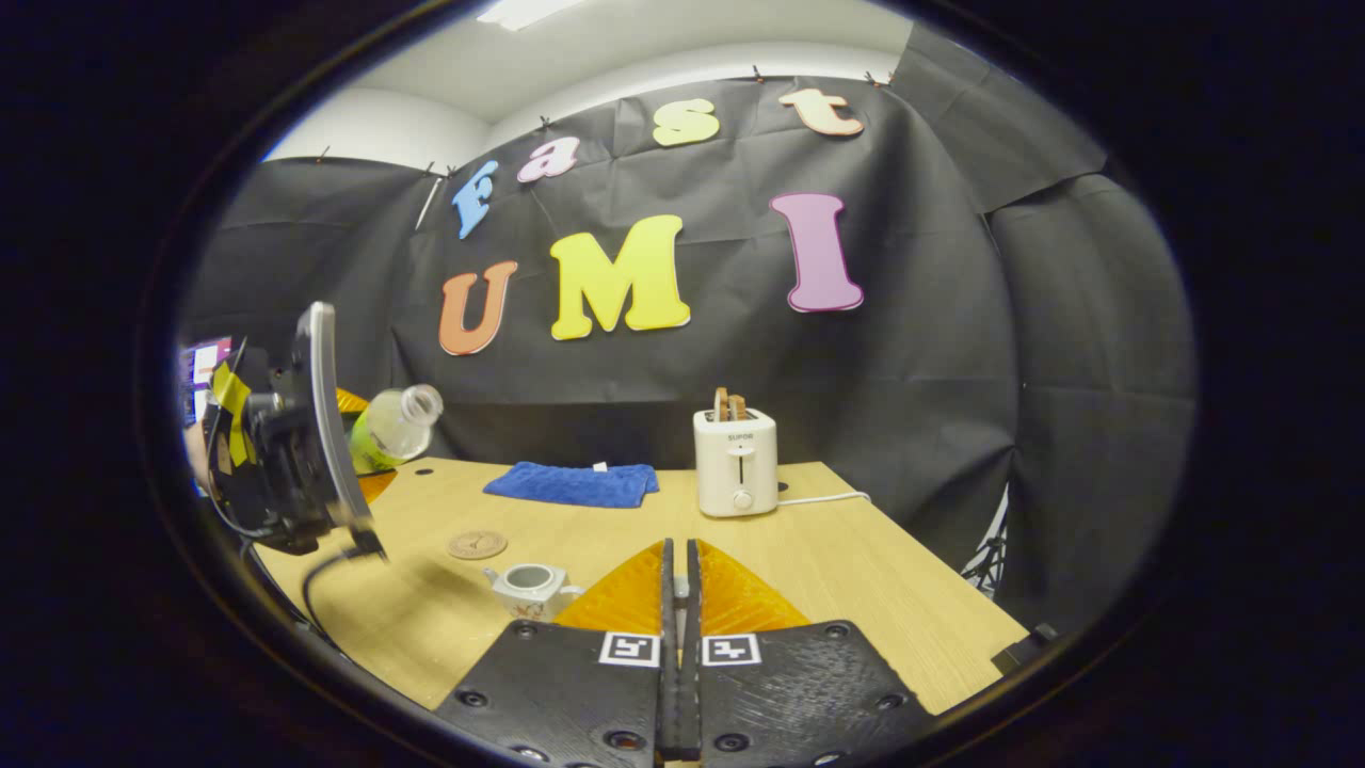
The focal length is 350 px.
The real-world width of the toaster at (737, 444) is close to 4.7 inches.
Looking through the camera, the toaster at (737, 444) is about 19.3 inches away.
The distance from the camera to the blue cloth at (619, 486) is 26.5 inches.
